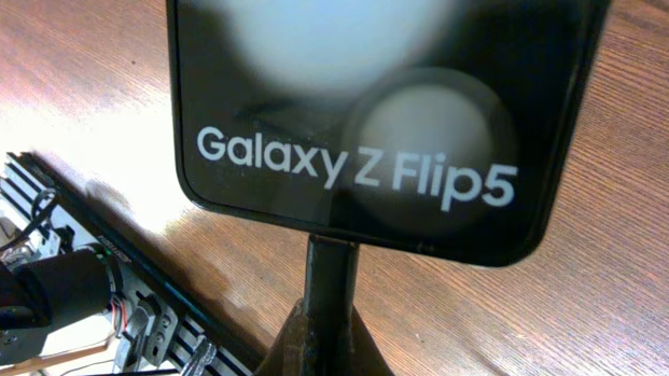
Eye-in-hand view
[INFO] Euclidean distance the spot at pixel (x=107, y=147) to the spot at pixel (x=85, y=139) (meters): 0.035
[INFO] the spot at pixel (x=140, y=212) distance to camera (meters): 0.343
[INFO] proximity winner the spot at pixel (x=585, y=281) vs the spot at pixel (x=107, y=147): spot at pixel (x=585, y=281)
[INFO] Euclidean the spot at pixel (x=140, y=212)–the spot at pixel (x=587, y=340) (meters): 0.373
[INFO] the spot at pixel (x=85, y=139) compared to the spot at pixel (x=587, y=340), nearer: spot at pixel (x=587, y=340)
[INFO] the spot at pixel (x=219, y=156) distance to camera (meters): 0.069
[INFO] distance camera to the spot at pixel (x=381, y=360) (meters): 0.062
